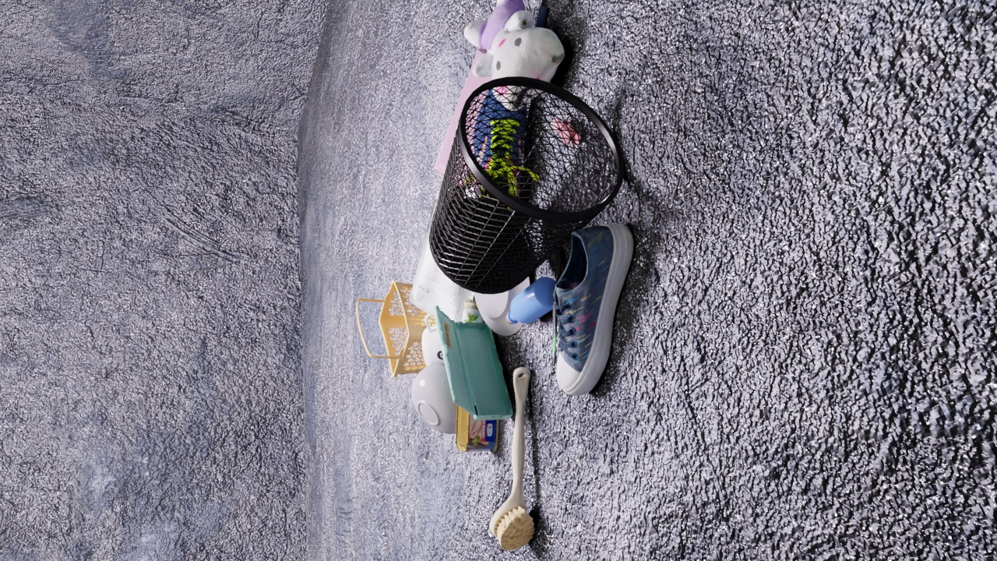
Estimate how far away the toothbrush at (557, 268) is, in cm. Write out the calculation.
Edges: (556, 248), (556, 360)
True span across the line of sight: about 15.8 cm
Span in pixels = 360 - 248 = 112 px
Focal length: about 710 px
Depth = focal length * true span / span in pixels = 710 * 15.8 / 112 = 100.2 cm
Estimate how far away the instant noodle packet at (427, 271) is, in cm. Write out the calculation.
Edges: (434, 206), (410, 301)
True span across the line of sight: about 18.2 cm
Span in pixels = sqrt((434 - 410)^2 + (301 - 206)^2) = 98 px
Depth = focal length * true span / span in pixels = 710 * 18.2 / 98 = 131.9 cm
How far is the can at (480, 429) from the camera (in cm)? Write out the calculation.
Edges: (461, 407), (461, 451)
True span across the line of sight: about 7.5 cm
Span in pixels = 451 - 407 = 44 px
Depth = focal length * true span / span in pixels = 710 * 7.5 / 44 = 121.0 cm
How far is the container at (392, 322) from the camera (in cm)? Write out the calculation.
Edges: (393, 281), (393, 376)
True span across the line of sight: about 20.0 cm
Span in pixels = 376 - 281 = 95 px
Depth = focal length * true span / span in pixels = 710 * 20.0 / 95 = 149.5 cm
